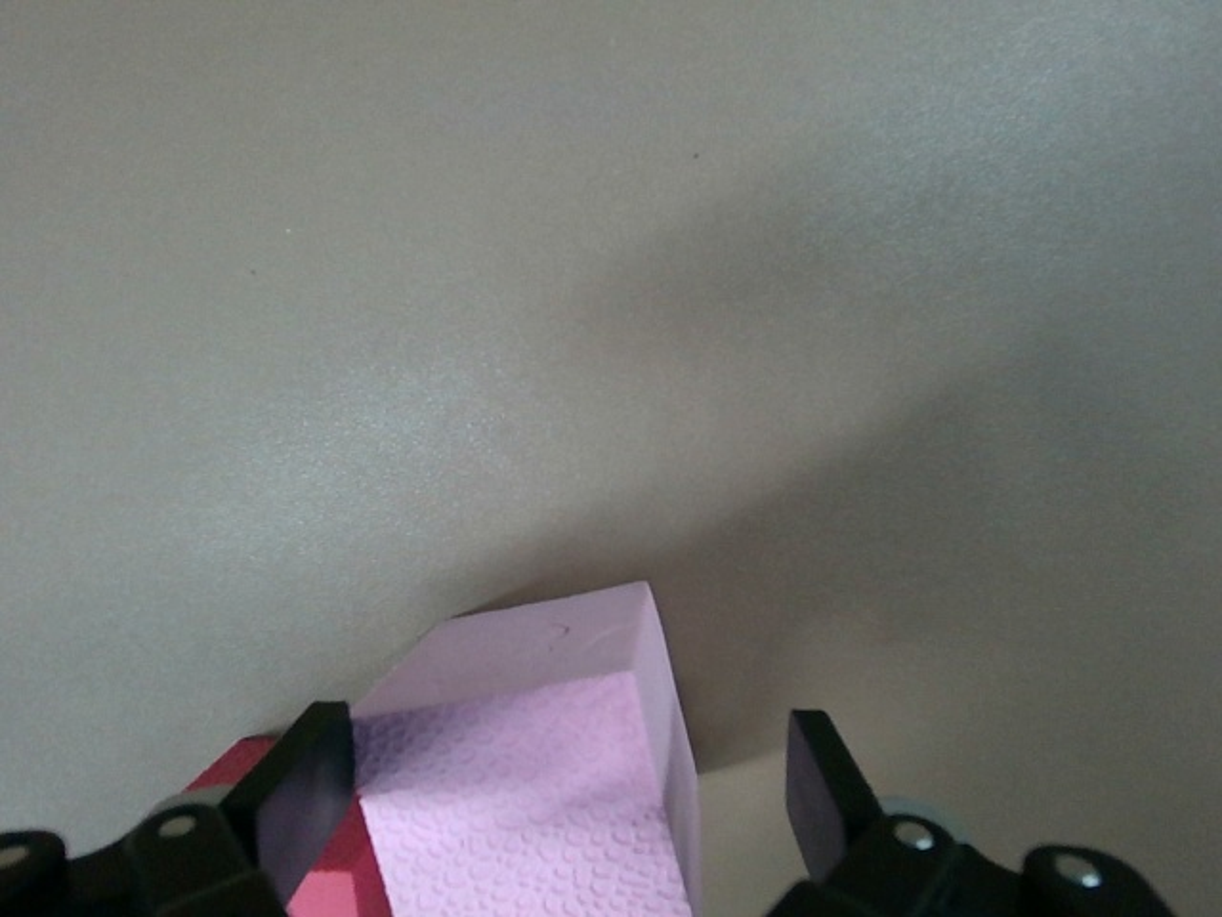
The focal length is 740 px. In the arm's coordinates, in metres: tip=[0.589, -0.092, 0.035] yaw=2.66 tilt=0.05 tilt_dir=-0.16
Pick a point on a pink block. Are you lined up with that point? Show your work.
Pink block: pixel (535, 801)
Spot straight below the gripper: (570, 746)
Offset right in the picture ≈ -0.004 m
Offset up in the picture ≈ 0.000 m
Picture right, in the arm's axes = (cos(yaw), sin(yaw)) = (cos(2.66), sin(2.66)) = (-0.886, 0.463)
Picture up, in the arm's axes = (-sin(yaw), cos(yaw)) = (-0.463, -0.886)
Move = offset right × picture right + offset up × picture up = -0.004 × (-0.886, 0.463) + 0.000 × (-0.463, -0.886) = (0.004, -0.002) m
Target = tip + move = (0.589, -0.092) + (0.004, -0.002) = (0.593, -0.094) m
Distance to move = √(0.004² + (-0.002)²) = 0.004 m
Lined up (within 0.02 m)? 0.004 < 0.02, so yes
